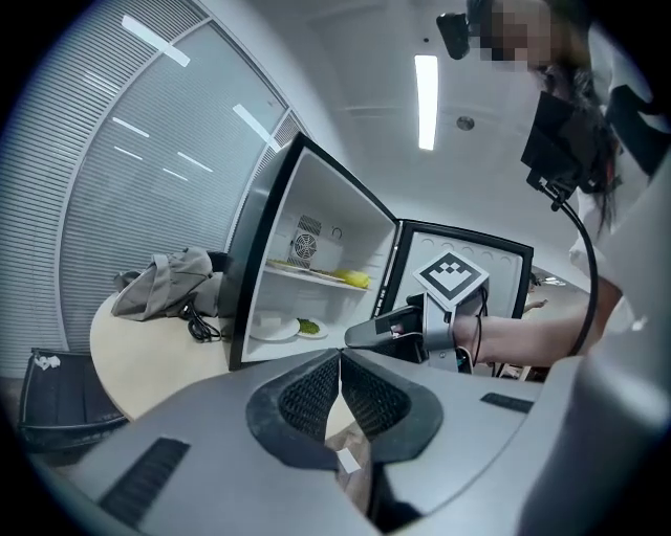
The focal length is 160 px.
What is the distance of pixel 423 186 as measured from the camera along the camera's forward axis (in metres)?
2.544

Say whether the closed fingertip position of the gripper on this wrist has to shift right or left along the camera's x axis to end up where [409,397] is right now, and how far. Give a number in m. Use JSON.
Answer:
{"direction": "right", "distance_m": 0.021}

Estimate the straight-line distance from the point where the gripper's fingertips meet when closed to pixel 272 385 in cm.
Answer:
6.3

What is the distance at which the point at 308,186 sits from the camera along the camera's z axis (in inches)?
14.88

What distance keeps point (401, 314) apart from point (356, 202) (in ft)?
1.095

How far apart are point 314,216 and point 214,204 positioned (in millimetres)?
947

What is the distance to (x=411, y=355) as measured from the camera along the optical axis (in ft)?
0.555

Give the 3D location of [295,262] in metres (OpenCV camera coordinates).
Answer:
(-0.138, -0.023, 0.509)

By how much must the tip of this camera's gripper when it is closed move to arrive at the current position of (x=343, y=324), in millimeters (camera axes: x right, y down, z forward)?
(15, 150, 456)

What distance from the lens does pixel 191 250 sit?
0.466 m

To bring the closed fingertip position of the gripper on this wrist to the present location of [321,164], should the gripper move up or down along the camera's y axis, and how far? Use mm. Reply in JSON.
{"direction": "up", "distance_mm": 264}

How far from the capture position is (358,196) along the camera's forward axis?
0.379m

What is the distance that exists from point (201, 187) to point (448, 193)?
11.073 ft

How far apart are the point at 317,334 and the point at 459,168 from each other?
3.652 meters

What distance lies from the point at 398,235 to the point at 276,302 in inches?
17.81

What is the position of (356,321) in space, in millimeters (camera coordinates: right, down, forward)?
(69, 183, 531)

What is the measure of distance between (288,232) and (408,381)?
0.490 metres

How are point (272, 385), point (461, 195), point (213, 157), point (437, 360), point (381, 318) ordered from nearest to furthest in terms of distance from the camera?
1. point (272, 385)
2. point (437, 360)
3. point (381, 318)
4. point (213, 157)
5. point (461, 195)

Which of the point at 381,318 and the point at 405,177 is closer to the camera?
the point at 381,318

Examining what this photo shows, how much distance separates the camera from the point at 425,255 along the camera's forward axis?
441 millimetres

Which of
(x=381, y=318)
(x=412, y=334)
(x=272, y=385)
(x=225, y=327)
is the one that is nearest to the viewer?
(x=272, y=385)

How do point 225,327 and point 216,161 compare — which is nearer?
point 225,327

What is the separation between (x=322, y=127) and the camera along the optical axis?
168.0cm

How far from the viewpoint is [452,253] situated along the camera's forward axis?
172mm

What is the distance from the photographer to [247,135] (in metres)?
0.942

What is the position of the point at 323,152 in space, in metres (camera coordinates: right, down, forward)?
(-0.027, -0.235, 0.275)

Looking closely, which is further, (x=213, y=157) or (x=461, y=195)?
(x=461, y=195)
